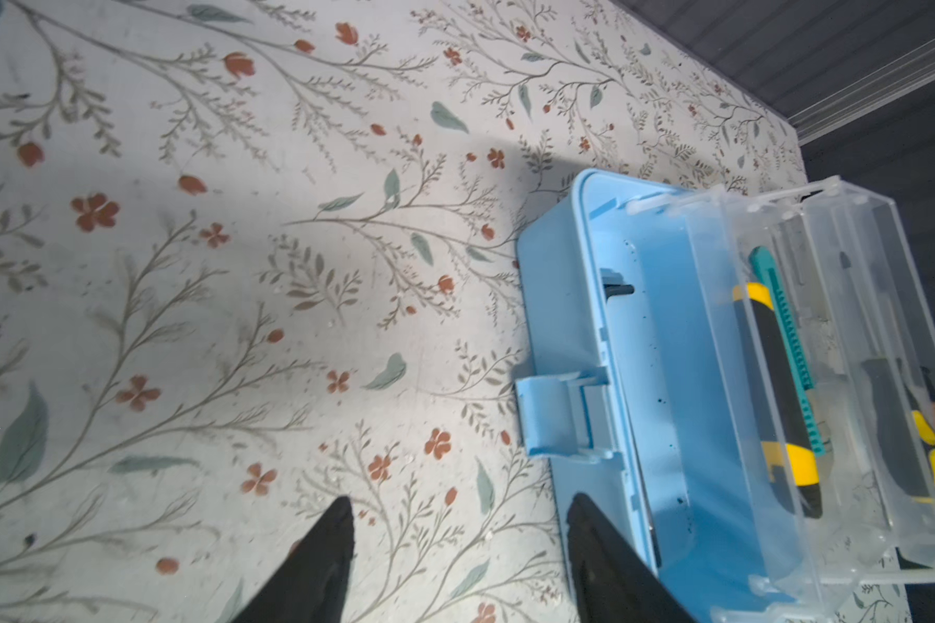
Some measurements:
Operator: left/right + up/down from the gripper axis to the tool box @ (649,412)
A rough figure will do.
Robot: 16 cm right, 11 cm down.
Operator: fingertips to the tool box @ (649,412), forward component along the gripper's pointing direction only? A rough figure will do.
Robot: 17 cm.
